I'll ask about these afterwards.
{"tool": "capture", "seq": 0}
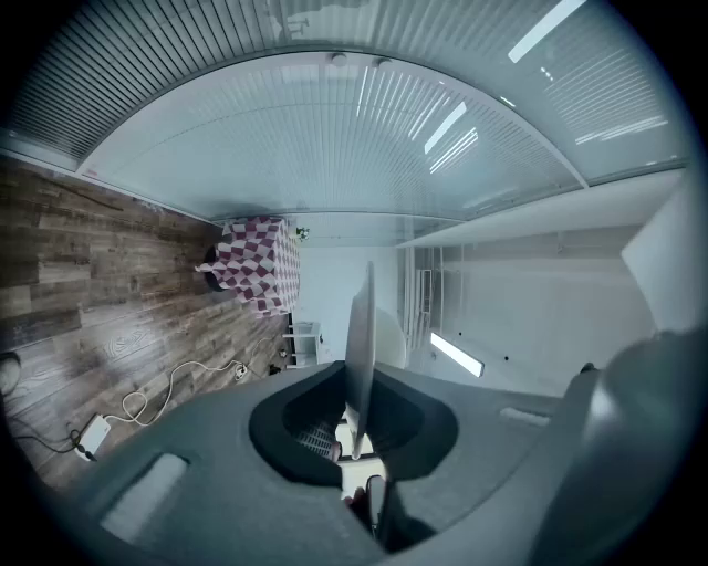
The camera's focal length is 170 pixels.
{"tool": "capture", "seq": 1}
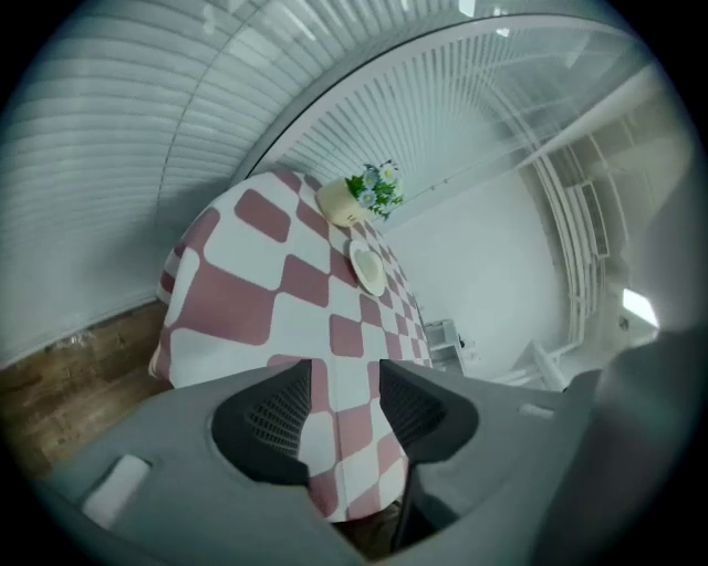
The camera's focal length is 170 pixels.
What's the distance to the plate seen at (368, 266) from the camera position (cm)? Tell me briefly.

Depth: 39 cm.

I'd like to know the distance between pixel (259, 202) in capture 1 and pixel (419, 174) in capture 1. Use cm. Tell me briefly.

Looks like 86 cm.

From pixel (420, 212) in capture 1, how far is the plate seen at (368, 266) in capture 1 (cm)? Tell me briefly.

That's roughly 210 cm.

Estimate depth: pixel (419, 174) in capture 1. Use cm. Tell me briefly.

It's 76 cm away.

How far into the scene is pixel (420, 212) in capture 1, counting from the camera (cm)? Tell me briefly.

Pixel (420, 212) in capture 1 sits about 208 cm away.

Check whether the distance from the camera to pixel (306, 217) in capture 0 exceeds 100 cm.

Yes.

